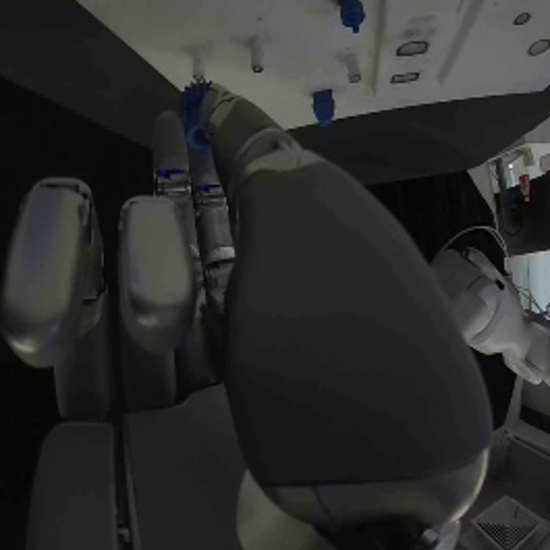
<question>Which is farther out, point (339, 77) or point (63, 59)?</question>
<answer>Point (339, 77) is deeper.</answer>
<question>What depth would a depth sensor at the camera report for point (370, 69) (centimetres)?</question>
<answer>That's 19.2 centimeters.</answer>
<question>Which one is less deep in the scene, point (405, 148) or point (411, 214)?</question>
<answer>Point (405, 148) is nearer the lens.</answer>
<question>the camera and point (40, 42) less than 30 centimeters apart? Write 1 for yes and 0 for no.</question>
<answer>1</answer>
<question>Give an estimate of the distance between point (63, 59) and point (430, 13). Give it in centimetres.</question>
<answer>Looks like 24.5 centimeters.</answer>
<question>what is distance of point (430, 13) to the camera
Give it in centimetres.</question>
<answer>Somewhere near 12.3 centimeters.</answer>
